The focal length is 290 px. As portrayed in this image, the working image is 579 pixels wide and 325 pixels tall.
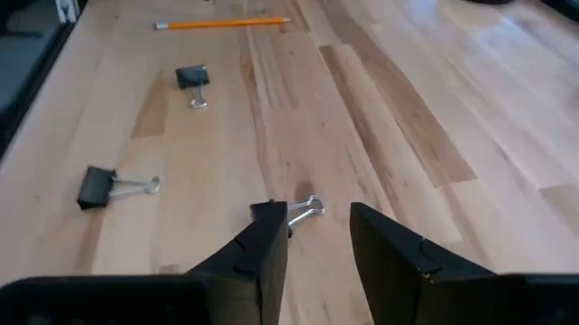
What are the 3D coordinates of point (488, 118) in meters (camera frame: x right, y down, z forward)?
(0.205, -0.046, 0.299)

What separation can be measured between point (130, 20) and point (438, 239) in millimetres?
459

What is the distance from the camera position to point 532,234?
0.704ft

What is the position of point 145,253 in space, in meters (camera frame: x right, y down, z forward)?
(-0.100, 0.063, 0.205)

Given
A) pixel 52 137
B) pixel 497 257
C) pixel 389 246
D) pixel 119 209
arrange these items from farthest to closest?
pixel 52 137 > pixel 119 209 > pixel 497 257 > pixel 389 246

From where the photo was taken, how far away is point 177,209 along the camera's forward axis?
22.6 cm

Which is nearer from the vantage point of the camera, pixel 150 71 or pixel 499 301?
pixel 499 301

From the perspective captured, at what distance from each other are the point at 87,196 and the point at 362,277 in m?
0.214

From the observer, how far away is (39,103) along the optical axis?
30.0 centimetres

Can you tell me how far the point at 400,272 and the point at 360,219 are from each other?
2.6 centimetres

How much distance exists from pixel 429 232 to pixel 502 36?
1.174 feet

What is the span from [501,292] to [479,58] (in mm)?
424

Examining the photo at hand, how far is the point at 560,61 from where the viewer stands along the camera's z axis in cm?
37.0

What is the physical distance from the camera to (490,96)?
322 mm

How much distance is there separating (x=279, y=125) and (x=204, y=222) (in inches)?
4.63

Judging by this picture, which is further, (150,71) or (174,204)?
(150,71)

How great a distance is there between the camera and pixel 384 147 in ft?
0.889

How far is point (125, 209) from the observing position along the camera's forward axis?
22.5cm

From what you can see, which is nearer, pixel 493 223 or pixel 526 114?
pixel 493 223

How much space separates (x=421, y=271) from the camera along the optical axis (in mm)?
58

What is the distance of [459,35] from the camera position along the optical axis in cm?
40.5

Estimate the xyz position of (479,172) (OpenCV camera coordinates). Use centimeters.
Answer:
(16.5, 0.9, 25.2)

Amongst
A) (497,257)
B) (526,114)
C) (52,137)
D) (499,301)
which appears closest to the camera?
(499,301)
